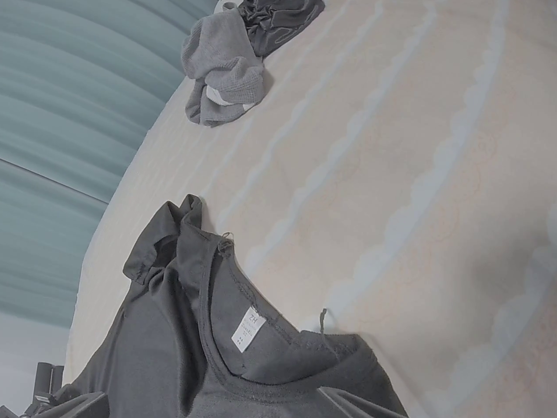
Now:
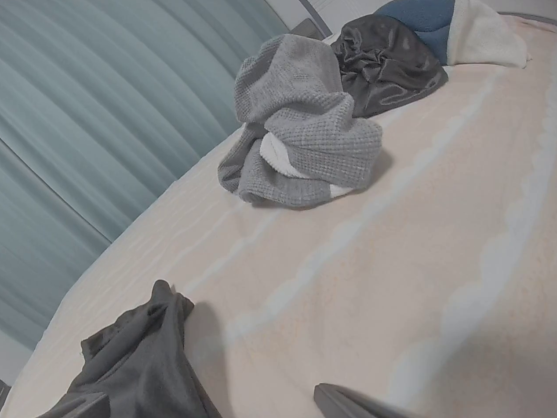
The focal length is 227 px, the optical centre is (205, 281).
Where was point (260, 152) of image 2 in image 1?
[207, 95]
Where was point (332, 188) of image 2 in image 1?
[244, 106]
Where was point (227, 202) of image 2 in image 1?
[197, 130]
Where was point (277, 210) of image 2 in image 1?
[222, 125]
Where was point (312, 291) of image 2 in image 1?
[237, 150]
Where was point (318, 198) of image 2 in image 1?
[239, 112]
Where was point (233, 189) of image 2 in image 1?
[198, 121]
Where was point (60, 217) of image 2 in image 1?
[54, 197]
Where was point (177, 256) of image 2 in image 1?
[175, 171]
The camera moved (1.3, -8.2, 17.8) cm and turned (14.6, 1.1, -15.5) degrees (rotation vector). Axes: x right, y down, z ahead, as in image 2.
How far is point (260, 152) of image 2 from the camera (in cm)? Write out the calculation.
In image 1: (207, 95)
Lens distortion: too large to triangulate
Estimated depth: about 19.6 cm
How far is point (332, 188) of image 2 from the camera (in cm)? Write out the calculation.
In image 1: (244, 106)
Lens distortion: too large to triangulate
Estimated depth: about 13.6 cm
